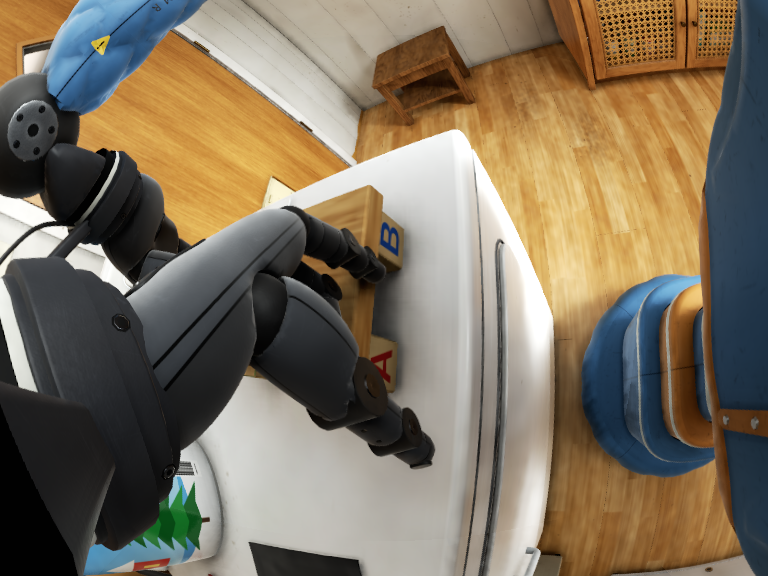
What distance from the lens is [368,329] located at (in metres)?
0.212

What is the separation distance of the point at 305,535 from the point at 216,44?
5.536 feet

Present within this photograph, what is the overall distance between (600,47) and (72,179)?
157.4 centimetres

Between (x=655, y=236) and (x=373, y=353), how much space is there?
1.132 metres

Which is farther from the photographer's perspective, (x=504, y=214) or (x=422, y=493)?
(x=504, y=214)

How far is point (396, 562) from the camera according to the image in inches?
7.31

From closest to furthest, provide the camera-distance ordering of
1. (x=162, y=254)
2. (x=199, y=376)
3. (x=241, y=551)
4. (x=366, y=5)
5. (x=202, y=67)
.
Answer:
1. (x=199, y=376)
2. (x=162, y=254)
3. (x=241, y=551)
4. (x=202, y=67)
5. (x=366, y=5)

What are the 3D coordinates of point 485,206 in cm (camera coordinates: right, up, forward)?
(10.5, 8.4, 31.5)

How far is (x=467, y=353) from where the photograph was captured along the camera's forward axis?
0.716 ft

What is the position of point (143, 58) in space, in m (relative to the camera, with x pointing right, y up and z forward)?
(-0.150, 0.143, 0.124)

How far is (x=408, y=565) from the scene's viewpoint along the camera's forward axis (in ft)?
0.591

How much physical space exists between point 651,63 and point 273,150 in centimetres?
176.7

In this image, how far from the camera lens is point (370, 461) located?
0.229 meters

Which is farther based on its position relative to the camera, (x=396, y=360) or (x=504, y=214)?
(x=504, y=214)

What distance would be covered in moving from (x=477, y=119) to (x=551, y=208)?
2.123 feet

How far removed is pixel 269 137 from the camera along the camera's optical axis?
1288mm

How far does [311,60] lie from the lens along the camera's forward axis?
1671 mm

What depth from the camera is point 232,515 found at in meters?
0.300

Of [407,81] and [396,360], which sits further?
[407,81]

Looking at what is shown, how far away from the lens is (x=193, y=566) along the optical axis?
0.323m

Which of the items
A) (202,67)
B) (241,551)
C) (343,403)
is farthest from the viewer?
(202,67)

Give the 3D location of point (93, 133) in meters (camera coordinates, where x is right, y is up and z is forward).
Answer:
(-0.919, 0.489, 0.638)

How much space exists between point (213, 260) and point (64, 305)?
0.139ft
